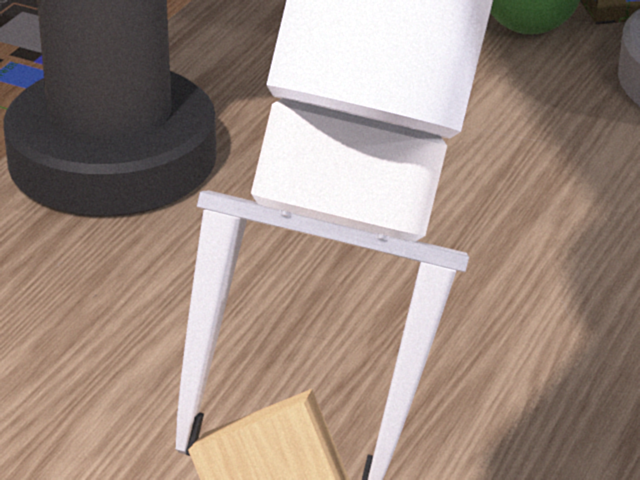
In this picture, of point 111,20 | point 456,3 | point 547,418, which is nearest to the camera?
point 456,3

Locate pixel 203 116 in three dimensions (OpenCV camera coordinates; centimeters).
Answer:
(-6.7, -7.1, 103.7)

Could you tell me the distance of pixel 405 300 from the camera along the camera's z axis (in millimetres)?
953

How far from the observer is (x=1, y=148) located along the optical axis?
2521mm

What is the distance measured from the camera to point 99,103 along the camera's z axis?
99.7cm

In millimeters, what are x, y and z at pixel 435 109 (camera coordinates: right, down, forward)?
(38, -43, 600)

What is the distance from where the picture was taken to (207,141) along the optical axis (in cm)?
102.9

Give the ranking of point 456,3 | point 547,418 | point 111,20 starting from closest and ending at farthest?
point 456,3 < point 547,418 < point 111,20

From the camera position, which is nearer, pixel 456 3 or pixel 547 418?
pixel 456 3

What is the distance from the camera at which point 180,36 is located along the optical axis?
46.72 inches

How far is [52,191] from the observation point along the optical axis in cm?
100.8

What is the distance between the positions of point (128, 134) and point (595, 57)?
33.1cm

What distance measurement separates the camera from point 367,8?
59.1 cm

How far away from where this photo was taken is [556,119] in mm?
1105

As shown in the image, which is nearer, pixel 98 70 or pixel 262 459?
pixel 262 459

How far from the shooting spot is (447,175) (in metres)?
1.052

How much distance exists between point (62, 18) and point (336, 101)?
0.412 meters

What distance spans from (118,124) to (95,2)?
0.076 m

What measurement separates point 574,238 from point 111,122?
0.869 feet

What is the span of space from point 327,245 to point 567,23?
305 millimetres

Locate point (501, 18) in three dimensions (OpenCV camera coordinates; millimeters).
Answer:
(118, -144, 1173)

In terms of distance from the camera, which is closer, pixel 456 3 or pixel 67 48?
pixel 456 3

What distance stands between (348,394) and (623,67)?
1.133ft
